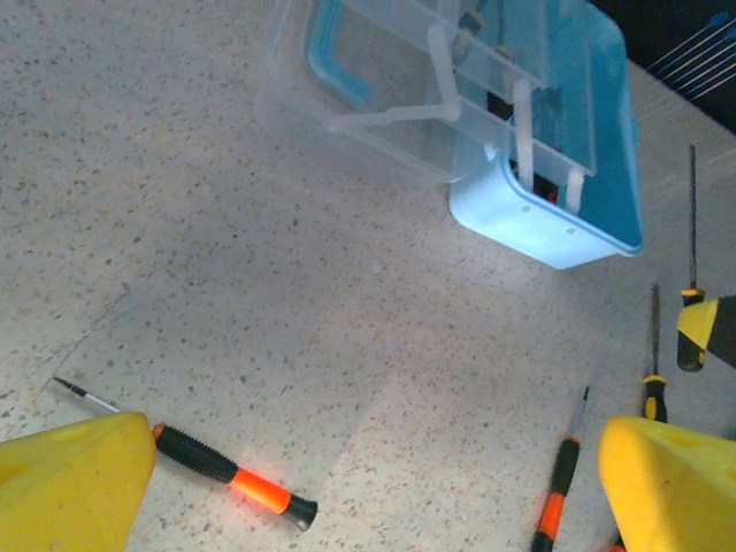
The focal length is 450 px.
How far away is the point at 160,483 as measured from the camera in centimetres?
21.8

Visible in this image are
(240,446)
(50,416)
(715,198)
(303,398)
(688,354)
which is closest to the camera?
(50,416)

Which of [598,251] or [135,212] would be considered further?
[598,251]

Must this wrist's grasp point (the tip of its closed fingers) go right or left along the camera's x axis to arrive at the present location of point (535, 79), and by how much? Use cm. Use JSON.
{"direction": "right", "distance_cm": 8.9}

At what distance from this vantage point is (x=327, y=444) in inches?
10.35

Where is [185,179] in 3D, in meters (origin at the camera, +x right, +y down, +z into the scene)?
(-0.110, -0.057, 0.268)

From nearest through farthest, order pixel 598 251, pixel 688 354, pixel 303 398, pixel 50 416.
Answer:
pixel 50 416
pixel 303 398
pixel 688 354
pixel 598 251

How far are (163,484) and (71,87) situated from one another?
0.731ft

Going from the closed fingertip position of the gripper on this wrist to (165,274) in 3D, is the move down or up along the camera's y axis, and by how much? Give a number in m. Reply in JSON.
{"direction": "up", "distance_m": 0.035}

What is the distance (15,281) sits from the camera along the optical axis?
0.701 ft

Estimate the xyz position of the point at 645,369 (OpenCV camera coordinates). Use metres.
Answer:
(0.269, 0.091, 0.430)

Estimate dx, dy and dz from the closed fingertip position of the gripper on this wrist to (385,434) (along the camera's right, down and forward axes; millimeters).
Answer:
(10, 66, 189)

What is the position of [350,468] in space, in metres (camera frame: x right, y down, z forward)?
(-0.011, 0.115, 0.265)

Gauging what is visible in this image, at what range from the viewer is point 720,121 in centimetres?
72.9

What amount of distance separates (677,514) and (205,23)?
355mm

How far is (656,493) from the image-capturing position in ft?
0.248

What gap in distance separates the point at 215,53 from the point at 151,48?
4.1 cm

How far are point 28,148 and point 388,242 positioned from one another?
0.219m

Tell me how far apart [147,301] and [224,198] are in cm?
7.8

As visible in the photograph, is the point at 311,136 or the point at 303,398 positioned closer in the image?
the point at 303,398

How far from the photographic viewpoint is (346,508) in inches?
10.13

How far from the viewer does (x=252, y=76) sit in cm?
31.1

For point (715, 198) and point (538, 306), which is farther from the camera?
point (715, 198)

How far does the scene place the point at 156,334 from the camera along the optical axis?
0.776ft

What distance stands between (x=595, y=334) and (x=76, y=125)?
42.7 centimetres

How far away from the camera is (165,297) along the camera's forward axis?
0.244 metres

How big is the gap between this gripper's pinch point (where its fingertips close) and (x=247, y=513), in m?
0.178
